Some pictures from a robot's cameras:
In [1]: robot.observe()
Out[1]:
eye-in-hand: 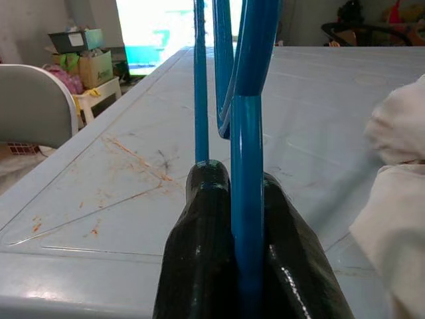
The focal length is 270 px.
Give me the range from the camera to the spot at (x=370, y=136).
I'd estimate 233 millimetres.
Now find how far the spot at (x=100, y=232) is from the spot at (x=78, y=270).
Around 32 millimetres.
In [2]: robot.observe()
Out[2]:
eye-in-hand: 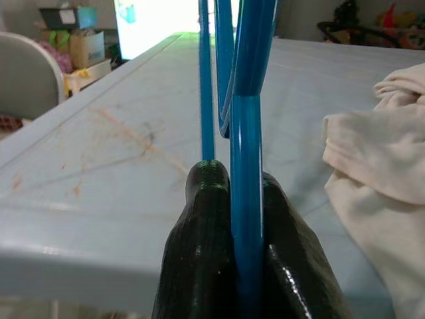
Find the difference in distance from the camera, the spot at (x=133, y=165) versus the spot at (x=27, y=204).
The spot at (x=133, y=165) is farther by 44 millimetres.
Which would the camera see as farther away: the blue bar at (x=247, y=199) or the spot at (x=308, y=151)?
My answer is the spot at (x=308, y=151).
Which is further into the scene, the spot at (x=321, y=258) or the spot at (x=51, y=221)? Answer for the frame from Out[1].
The spot at (x=51, y=221) is deeper.
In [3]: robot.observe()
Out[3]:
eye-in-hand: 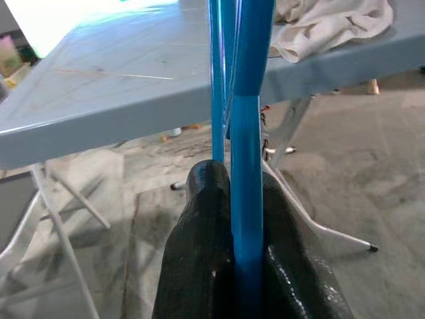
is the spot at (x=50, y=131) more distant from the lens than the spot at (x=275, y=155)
No.
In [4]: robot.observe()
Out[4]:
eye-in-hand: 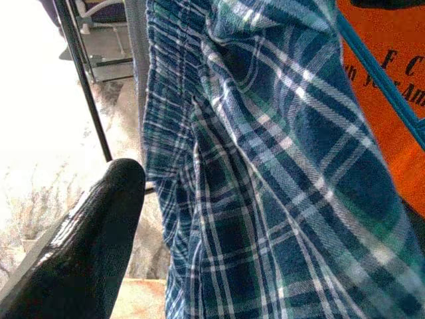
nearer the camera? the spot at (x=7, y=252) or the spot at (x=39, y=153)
That would be the spot at (x=7, y=252).
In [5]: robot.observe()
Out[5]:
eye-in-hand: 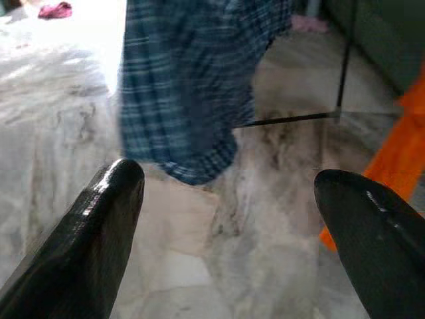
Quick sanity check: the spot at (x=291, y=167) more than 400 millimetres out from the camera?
Yes.
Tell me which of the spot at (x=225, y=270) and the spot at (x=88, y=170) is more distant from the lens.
It's the spot at (x=88, y=170).
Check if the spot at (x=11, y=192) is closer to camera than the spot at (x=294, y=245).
No.
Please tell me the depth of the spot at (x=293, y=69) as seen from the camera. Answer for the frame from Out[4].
67 millimetres.
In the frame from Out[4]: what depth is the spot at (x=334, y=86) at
61 millimetres, roughly.
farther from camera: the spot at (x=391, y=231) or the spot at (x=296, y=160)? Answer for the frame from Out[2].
Farther: the spot at (x=296, y=160)
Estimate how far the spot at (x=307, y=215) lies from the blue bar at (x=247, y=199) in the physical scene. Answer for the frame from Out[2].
141 millimetres or so.
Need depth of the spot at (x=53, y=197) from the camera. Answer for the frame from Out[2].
It's roughly 182 millimetres from the lens.
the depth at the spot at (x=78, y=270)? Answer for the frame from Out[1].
I'd estimate 156 millimetres.
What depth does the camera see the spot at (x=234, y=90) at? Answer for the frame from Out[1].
I'd estimate 63 millimetres.
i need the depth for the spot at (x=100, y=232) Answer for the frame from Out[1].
Around 184 millimetres.
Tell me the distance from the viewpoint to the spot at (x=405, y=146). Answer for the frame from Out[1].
Roughly 205 millimetres.
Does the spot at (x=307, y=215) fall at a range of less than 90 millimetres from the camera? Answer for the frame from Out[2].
No.
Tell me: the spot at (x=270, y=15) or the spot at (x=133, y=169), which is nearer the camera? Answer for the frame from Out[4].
The spot at (x=270, y=15) is closer.
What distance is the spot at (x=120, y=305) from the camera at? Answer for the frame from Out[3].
Its depth is about 850 millimetres.
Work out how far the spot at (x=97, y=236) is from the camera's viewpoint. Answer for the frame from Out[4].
63 millimetres or so.
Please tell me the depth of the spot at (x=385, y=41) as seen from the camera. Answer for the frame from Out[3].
Roughly 284 millimetres.
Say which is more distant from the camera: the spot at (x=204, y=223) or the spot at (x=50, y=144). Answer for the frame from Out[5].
The spot at (x=50, y=144) sits farther back.
